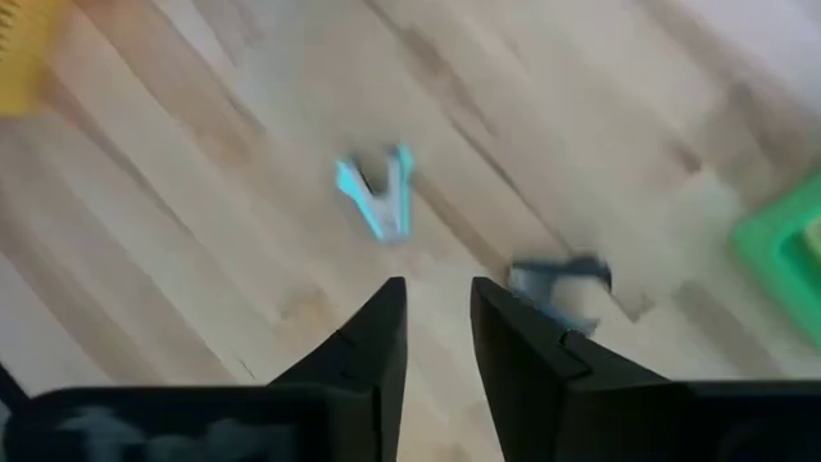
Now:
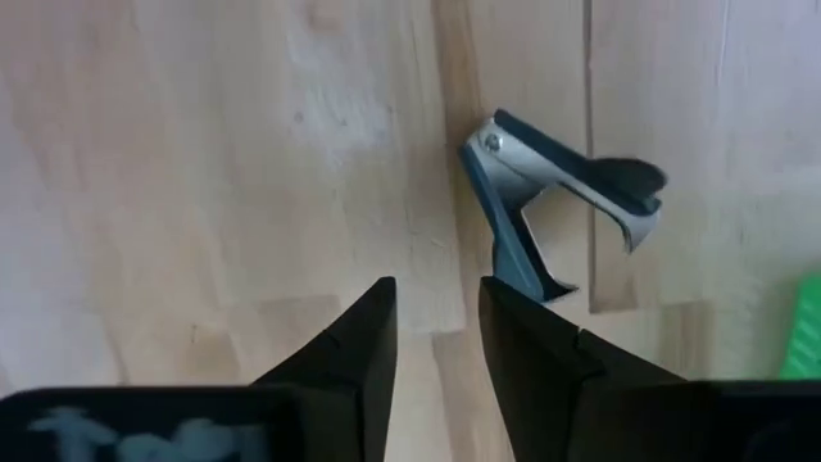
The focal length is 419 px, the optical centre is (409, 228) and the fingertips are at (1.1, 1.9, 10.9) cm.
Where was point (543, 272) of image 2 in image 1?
[581, 320]
